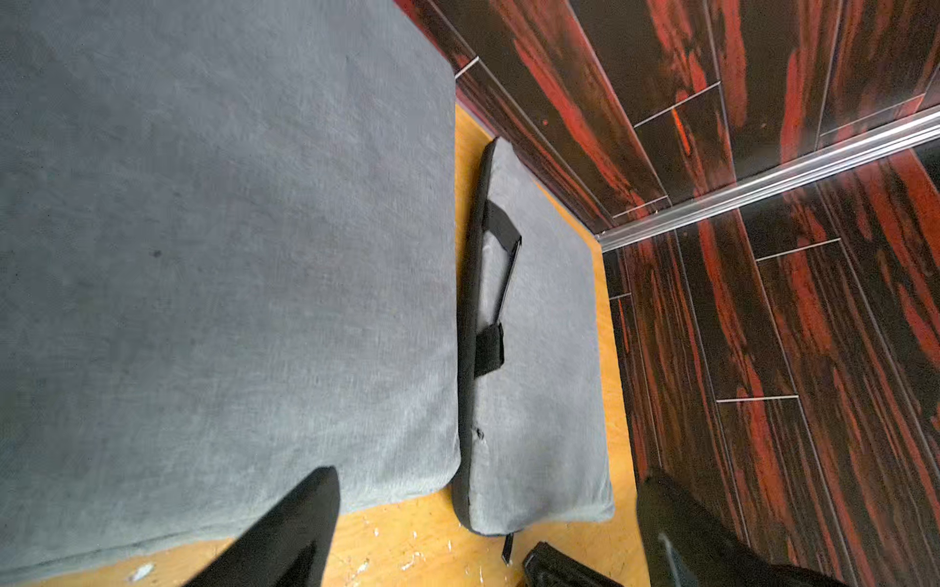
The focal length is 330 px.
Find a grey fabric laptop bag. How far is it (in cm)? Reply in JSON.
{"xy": [533, 473], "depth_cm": 31.3}
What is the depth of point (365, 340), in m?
0.20
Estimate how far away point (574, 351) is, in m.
0.43
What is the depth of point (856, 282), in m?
0.51
